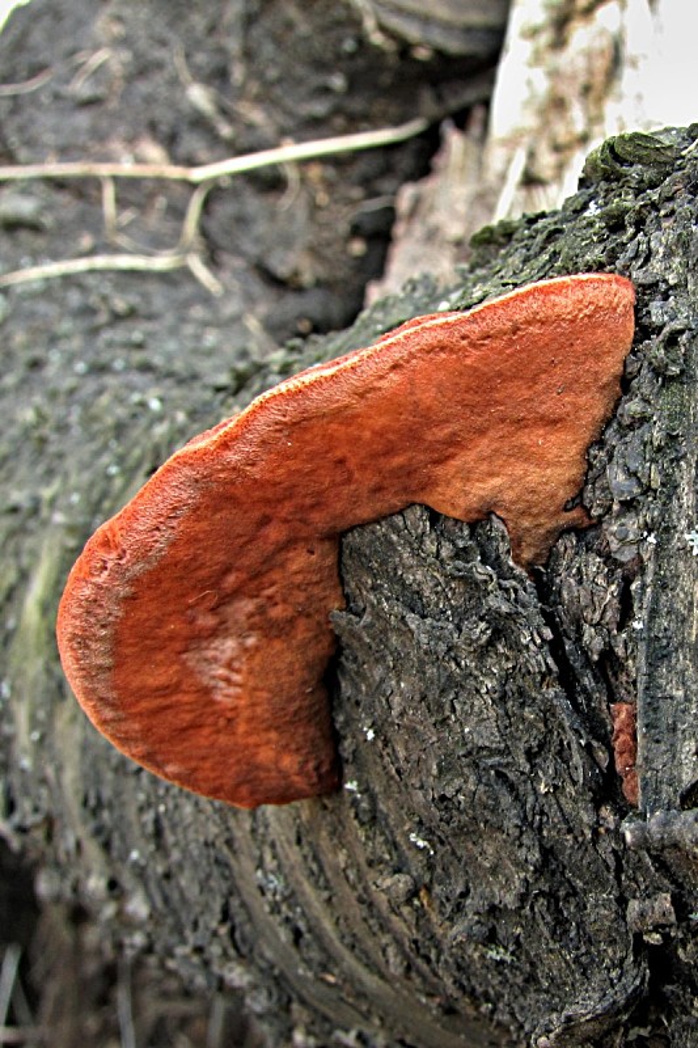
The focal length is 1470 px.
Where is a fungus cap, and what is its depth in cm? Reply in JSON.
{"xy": [286, 502], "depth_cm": 15.9}
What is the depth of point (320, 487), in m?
0.159
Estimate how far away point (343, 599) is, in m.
0.175
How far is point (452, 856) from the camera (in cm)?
17.5
